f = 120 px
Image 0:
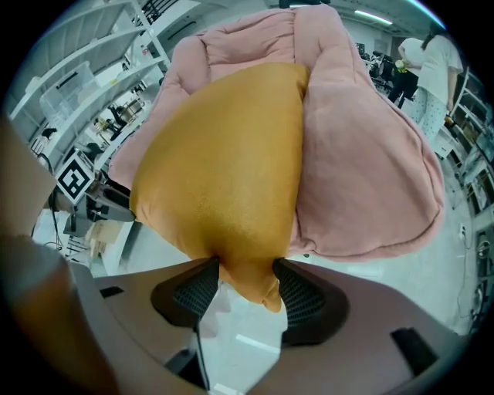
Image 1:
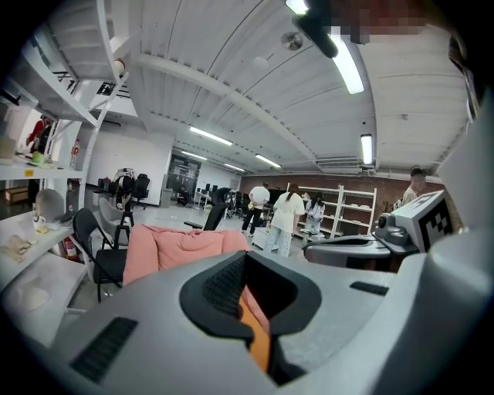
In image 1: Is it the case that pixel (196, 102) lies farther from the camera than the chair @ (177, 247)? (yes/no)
yes
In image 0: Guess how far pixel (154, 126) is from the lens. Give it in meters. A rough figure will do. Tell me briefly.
Maybe 0.26 m.
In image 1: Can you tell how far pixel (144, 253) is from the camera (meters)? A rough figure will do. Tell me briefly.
Somewhere near 0.37 m.
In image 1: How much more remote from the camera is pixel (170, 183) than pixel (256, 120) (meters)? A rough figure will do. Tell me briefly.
Looks like 2.05 m.
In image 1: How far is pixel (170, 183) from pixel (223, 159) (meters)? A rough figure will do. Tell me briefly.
Around 2.60 m.
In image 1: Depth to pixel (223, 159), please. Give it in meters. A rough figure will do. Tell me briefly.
Around 5.21 m.
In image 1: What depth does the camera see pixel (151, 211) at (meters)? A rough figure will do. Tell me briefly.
About 3.18 m.
